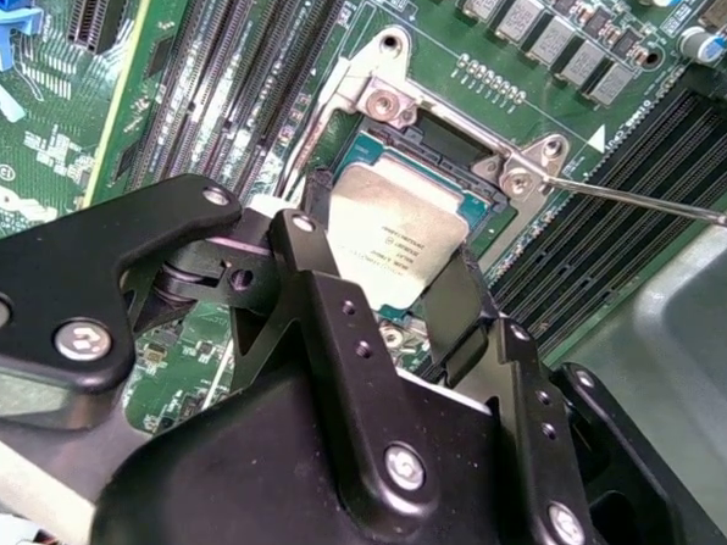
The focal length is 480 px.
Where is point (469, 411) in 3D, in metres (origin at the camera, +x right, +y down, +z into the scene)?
(0.020, 0.026, 0.091)

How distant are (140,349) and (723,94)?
0.653ft

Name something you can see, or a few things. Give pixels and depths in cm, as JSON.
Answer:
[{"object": "cpu", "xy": [397, 227], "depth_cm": 14.2}]

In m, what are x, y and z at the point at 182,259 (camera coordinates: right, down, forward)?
(-0.038, -0.003, 0.099)

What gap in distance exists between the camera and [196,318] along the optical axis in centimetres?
17.6

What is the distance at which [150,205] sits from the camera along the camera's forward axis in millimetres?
92

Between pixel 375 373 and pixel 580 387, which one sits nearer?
pixel 375 373

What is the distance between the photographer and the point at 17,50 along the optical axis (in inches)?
4.81

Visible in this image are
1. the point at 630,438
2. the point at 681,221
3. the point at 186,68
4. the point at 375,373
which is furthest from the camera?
the point at 681,221

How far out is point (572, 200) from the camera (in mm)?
150

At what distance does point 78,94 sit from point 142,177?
0.027 metres

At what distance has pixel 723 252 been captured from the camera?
15.7cm

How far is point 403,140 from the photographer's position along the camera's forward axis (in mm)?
137

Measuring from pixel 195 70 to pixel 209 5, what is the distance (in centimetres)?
1.6

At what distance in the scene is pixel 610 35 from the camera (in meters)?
0.122

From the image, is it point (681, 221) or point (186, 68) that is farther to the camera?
point (681, 221)

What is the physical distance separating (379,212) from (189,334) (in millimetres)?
91

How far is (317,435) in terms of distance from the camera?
69 mm
